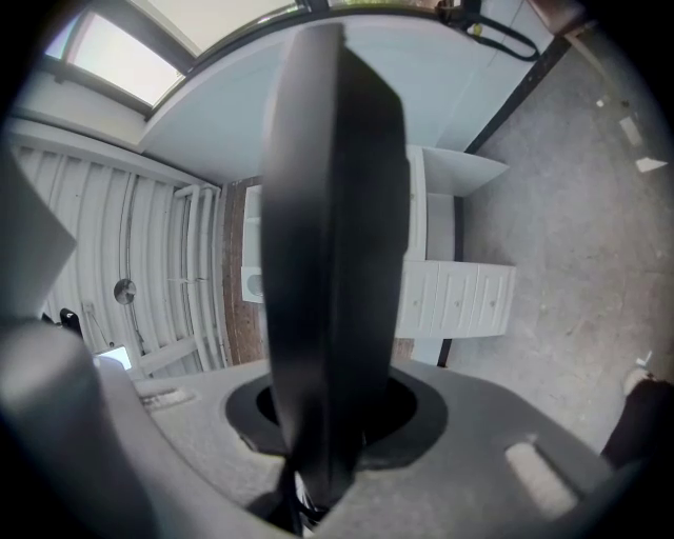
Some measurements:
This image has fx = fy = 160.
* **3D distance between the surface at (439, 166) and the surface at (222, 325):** 2.66 m.
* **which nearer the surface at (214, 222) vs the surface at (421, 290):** The surface at (421, 290).
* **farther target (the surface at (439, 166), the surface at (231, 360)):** The surface at (231, 360).
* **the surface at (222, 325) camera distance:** 1.71 m.
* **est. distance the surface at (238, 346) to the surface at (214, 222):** 1.58 m.
